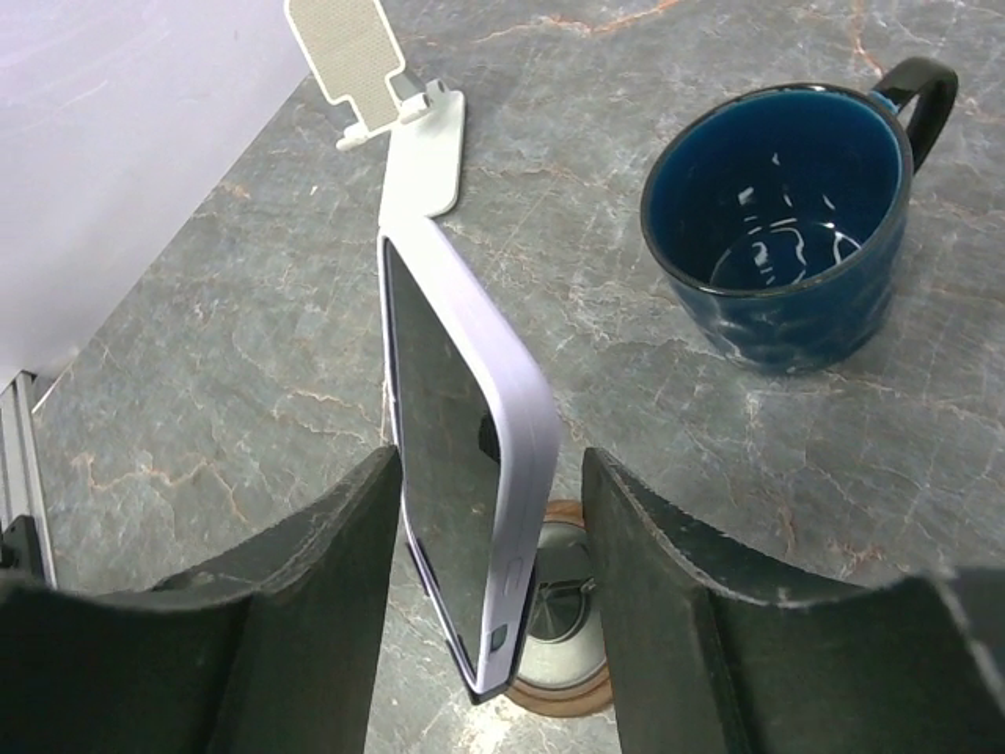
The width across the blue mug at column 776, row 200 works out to 9.0cm.
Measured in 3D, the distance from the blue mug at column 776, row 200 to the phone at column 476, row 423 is 21.0cm.
